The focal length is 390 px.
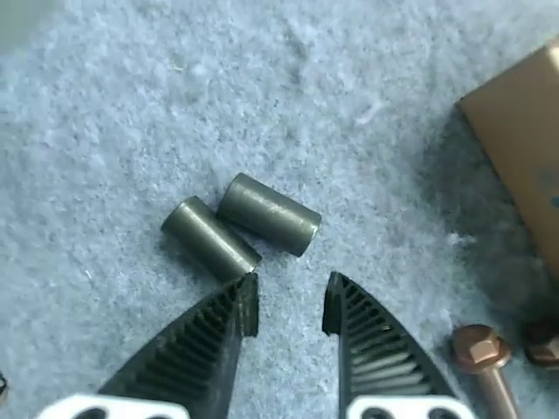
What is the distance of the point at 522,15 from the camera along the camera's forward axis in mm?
156

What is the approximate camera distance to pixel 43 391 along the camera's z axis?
0.147 m

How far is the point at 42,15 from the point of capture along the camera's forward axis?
0.148 m

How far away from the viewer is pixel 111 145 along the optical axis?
0.488 feet

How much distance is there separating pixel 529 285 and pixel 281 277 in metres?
0.097

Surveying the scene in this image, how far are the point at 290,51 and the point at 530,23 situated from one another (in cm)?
9.7

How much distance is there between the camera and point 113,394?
2.92 inches

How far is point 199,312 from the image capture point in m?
0.102

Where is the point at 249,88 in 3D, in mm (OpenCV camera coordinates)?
(-15, -46, 151)

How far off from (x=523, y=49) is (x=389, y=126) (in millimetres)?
62

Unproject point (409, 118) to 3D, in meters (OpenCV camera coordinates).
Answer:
(0.046, -0.036, 0.153)

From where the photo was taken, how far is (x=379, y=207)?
0.500 feet

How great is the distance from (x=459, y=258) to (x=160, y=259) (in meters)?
0.115

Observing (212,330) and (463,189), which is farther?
(463,189)

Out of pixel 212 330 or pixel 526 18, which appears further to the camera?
pixel 526 18

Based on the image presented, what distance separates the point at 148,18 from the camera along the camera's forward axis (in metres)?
0.150

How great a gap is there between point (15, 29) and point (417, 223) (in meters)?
0.170

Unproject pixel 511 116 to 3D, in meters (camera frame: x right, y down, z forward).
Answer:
(0.072, -0.030, 0.128)

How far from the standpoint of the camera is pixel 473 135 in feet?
0.505

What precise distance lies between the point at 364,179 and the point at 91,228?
0.345ft
